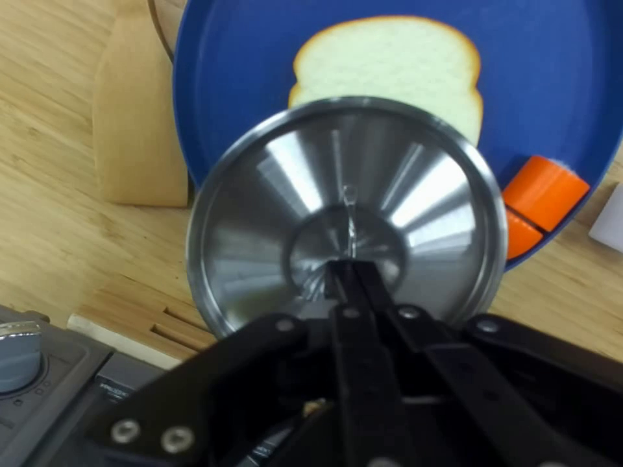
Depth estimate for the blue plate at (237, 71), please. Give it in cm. 28
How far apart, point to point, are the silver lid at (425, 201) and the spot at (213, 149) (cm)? 16
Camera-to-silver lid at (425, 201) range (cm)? 18
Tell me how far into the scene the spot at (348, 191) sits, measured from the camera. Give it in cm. 17
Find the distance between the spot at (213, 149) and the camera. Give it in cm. 29
